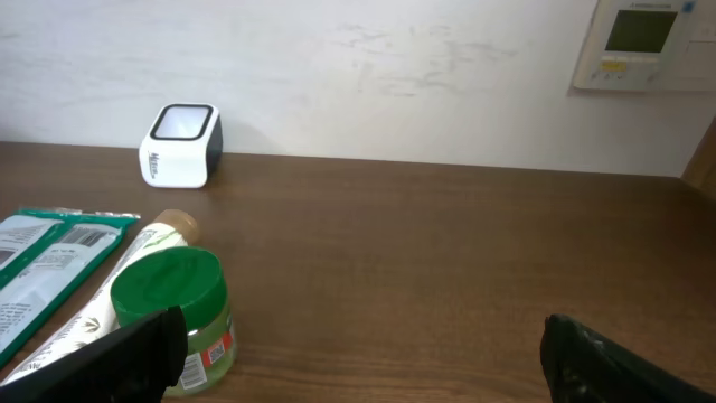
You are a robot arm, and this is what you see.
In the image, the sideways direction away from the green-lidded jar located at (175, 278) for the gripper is right.
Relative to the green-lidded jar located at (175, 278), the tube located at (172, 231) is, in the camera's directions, 6 cm left, 2 cm up and 11 cm forward.
